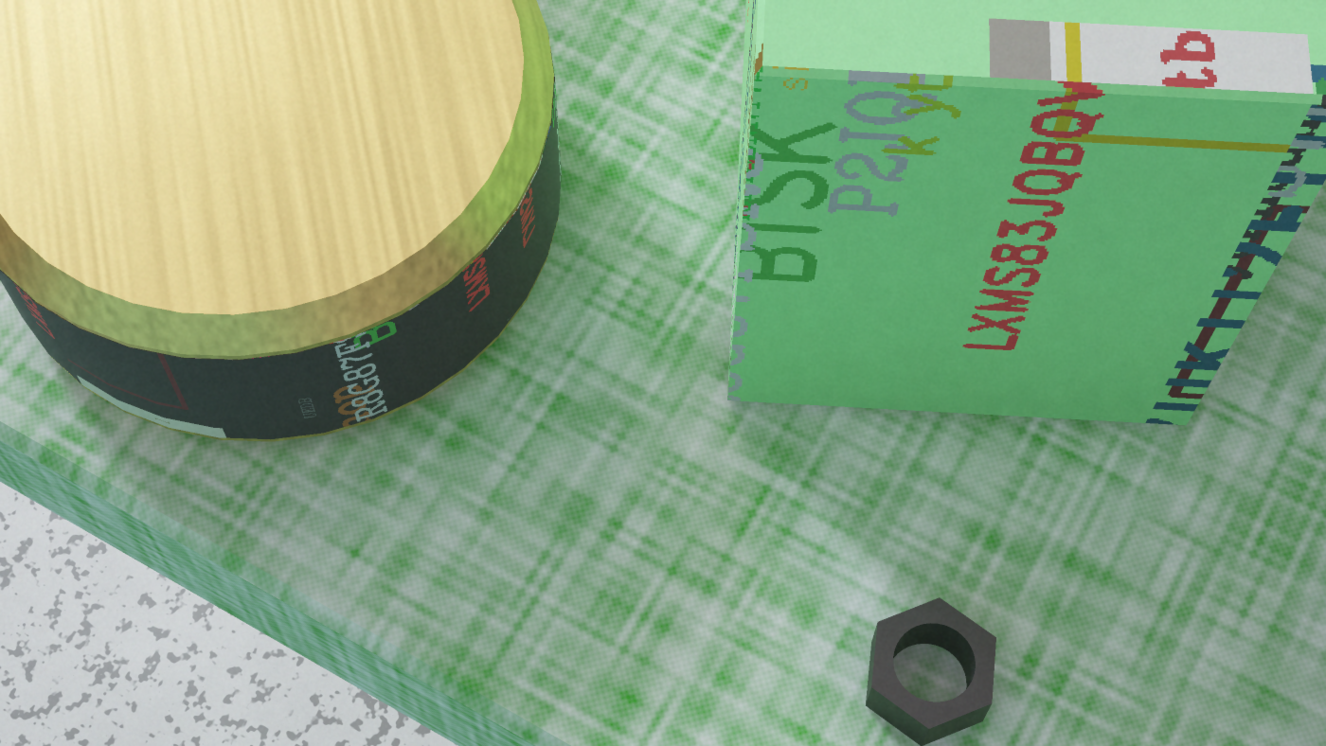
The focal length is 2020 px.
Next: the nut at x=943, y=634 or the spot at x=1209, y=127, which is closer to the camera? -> the spot at x=1209, y=127
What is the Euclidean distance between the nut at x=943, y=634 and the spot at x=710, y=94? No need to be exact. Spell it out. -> ten centimetres
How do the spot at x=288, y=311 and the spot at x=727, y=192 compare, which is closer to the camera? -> the spot at x=288, y=311
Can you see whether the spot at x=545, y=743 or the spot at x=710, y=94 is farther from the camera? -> the spot at x=710, y=94
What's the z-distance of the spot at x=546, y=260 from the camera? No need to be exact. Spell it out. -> thirty-one centimetres
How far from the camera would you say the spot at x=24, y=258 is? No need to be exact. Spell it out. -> twenty-seven centimetres
